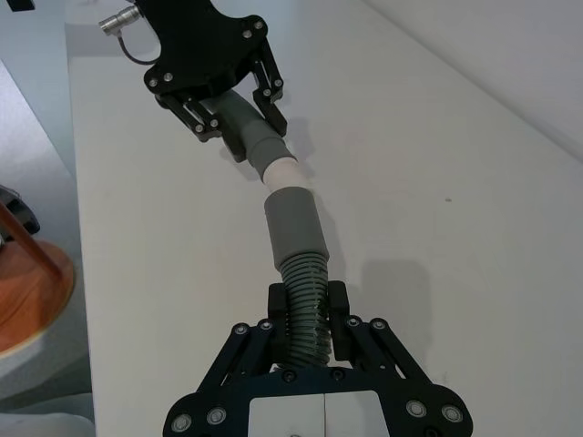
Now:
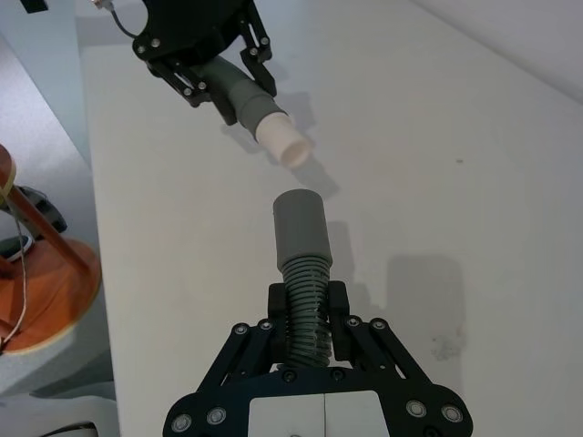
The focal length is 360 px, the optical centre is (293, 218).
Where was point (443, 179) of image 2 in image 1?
[431, 218]
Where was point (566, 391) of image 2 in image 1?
out of view
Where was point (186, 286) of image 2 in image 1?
[177, 320]
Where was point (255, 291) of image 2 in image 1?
hidden
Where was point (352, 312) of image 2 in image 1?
hidden
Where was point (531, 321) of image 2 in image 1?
[512, 367]
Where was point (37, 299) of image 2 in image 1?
[4, 305]
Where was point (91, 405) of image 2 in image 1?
[61, 423]
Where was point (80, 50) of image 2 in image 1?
[70, 60]
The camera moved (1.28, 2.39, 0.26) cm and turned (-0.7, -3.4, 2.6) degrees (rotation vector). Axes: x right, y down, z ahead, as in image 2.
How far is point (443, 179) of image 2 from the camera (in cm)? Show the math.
Same point in image 1: (431, 218)
Lens distortion: small
Corrected for the turn = (431, 218) rotated by (0.7, 3.4, -2.6) degrees = (456, 207)
Shift in y = 207 − 179 = 28 px
Pixels from centre = 207 − 218 = -11 px
Depth = (focal length × move down − pixels from centre × move ahead) ÷ shift = (360 × 2.39 − (-11) × 0.26) ÷ 28 = (860.4 − (-2.86)) ÷ 28 = 863.26 ÷ 28 = 30.8 cm
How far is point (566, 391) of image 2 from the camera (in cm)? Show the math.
Same point in image 1: out of view, so can't triangulate
Estimated depth ≈ 20.7 cm
